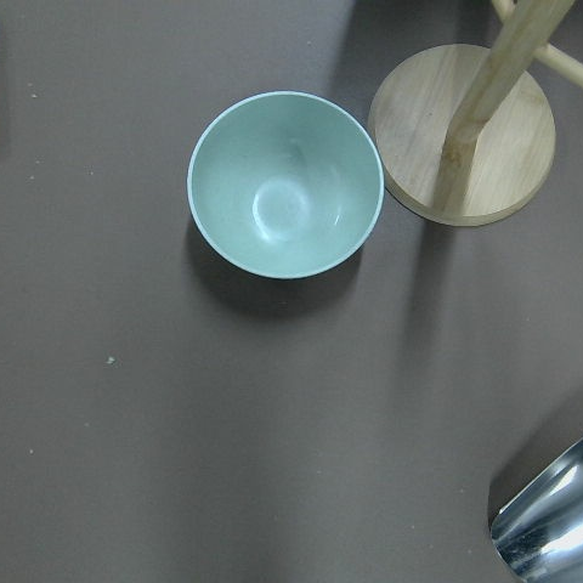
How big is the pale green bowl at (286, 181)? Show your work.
Real size ≈ 13.3 cm
Edge pixels: (187, 184), (383, 184)
Size in the image = 383 - 187 = 196 px
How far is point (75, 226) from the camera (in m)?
0.431
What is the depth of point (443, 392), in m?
0.419
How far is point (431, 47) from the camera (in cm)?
46.4
